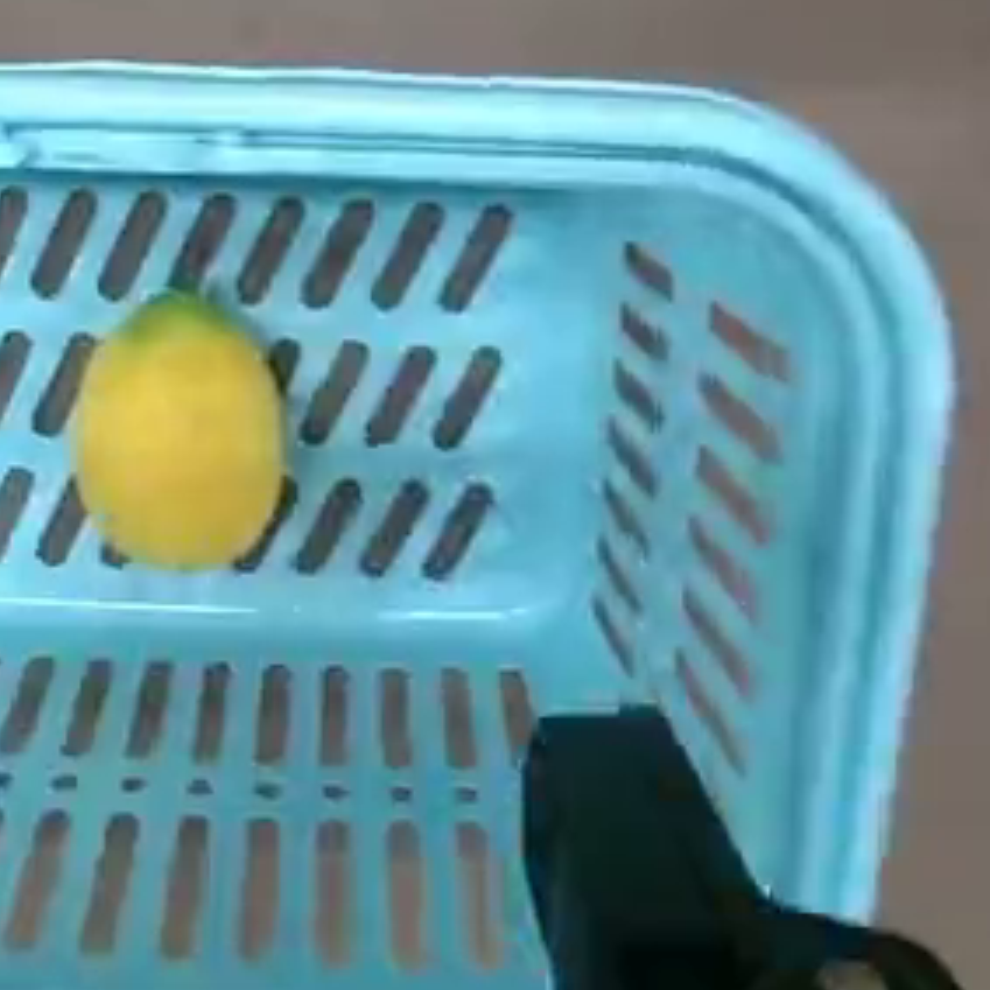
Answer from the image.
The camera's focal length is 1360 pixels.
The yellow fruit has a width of 2.6 inches.
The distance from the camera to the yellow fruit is 15.4 inches.
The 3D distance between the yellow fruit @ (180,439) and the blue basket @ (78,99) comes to 6.5 inches.
